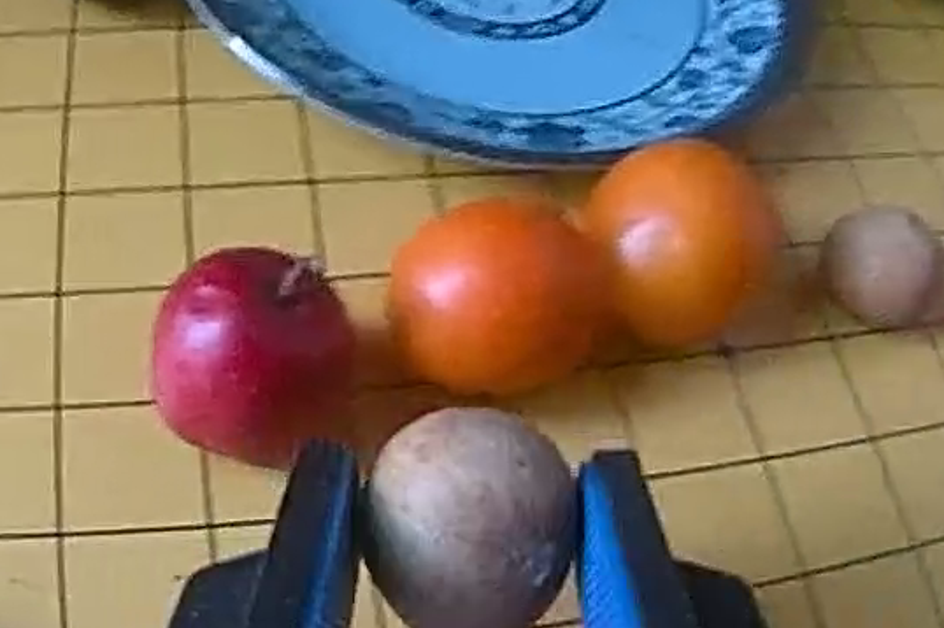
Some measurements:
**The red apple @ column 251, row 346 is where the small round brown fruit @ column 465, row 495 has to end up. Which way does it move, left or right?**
left

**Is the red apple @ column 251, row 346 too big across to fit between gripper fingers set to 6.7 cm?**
No

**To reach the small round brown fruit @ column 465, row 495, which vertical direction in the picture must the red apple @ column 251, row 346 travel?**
down

